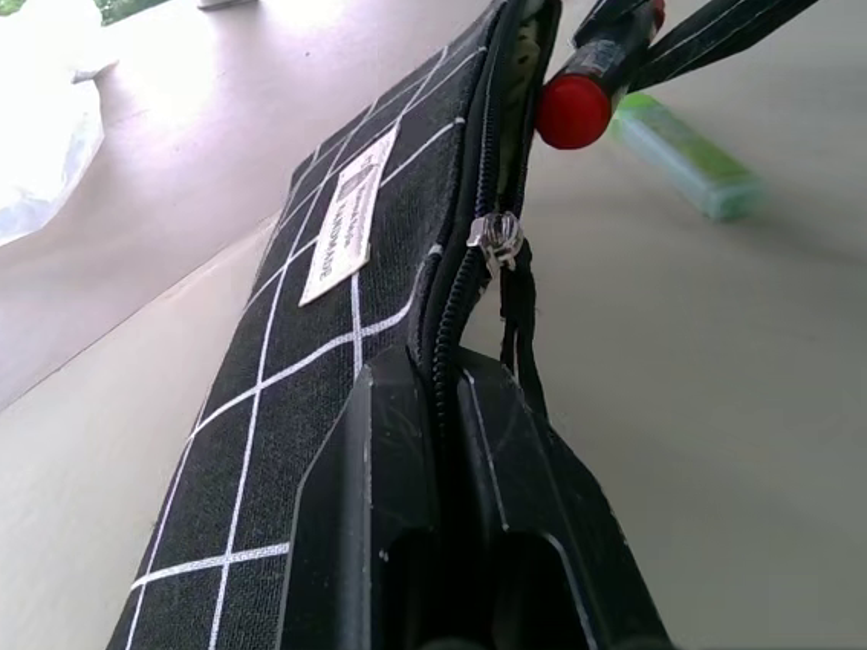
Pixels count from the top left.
### Tell me how wide the slim dark-barrelled red marker is. Report lengths in metres. Just the number.
0.015

### Tell me the distance from the viewpoint to the slim dark-barrelled red marker. Report lengths in metres. Just the number.
0.140

